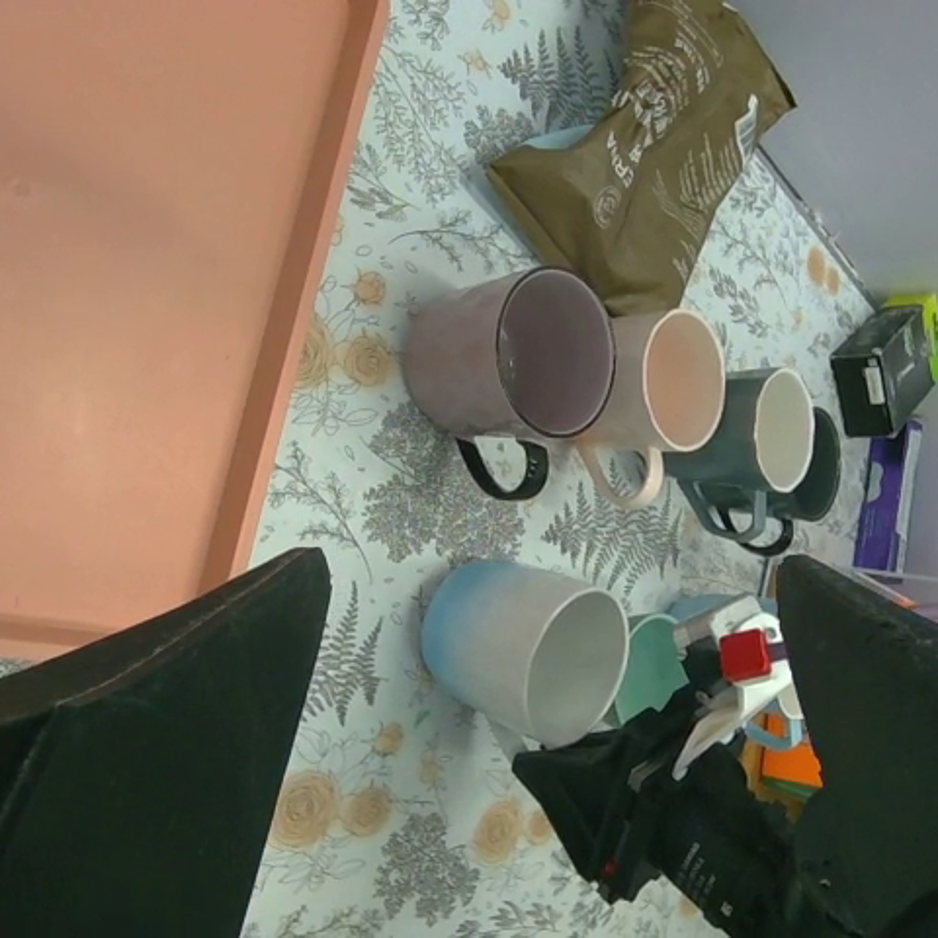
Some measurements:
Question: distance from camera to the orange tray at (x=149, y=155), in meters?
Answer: 0.321 meters

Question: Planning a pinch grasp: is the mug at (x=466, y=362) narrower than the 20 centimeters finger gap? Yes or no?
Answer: yes

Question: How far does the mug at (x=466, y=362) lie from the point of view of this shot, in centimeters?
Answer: 38.6 centimeters

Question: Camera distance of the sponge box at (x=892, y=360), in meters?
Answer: 0.800 meters

